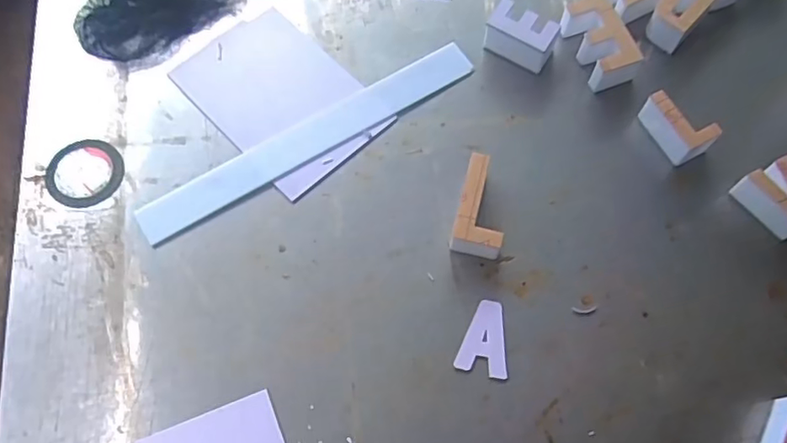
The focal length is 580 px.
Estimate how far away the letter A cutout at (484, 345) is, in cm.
63.4
